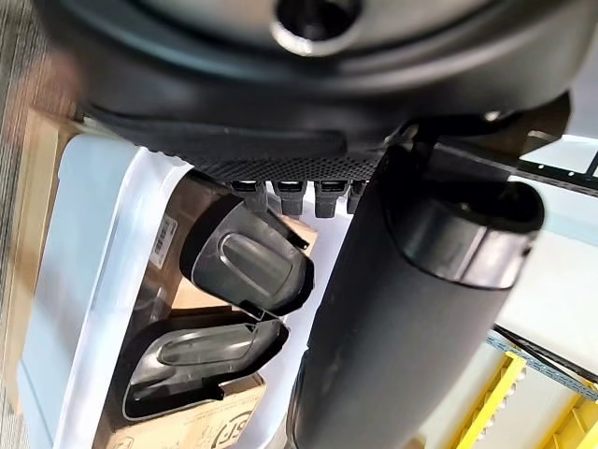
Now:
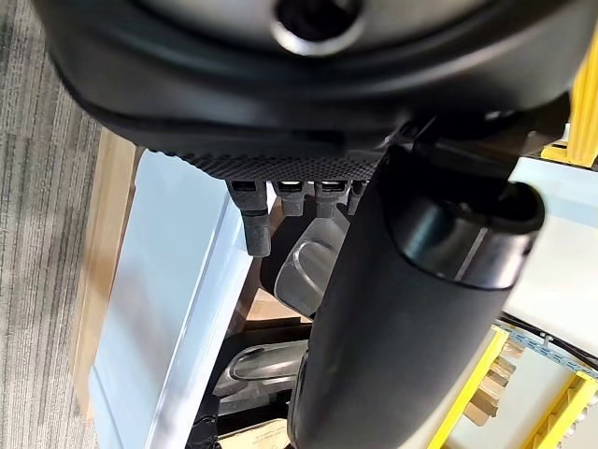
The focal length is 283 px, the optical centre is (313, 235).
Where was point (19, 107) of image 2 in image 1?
out of view
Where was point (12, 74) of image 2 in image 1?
out of view
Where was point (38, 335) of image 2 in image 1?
out of view
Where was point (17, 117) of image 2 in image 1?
out of view
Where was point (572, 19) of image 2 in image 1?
on the gripper
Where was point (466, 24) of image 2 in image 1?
on the gripper
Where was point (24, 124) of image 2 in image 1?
out of view
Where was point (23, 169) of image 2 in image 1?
out of view
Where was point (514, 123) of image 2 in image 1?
on the gripper
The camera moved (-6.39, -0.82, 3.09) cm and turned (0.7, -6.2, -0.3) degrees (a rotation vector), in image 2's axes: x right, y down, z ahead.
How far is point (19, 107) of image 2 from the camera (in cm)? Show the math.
In image 1: out of view, so can't triangulate
Estimated depth ≈ 45.1 cm
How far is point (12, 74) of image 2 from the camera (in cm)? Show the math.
In image 1: out of view, so can't triangulate
Estimated depth ≈ 43.1 cm
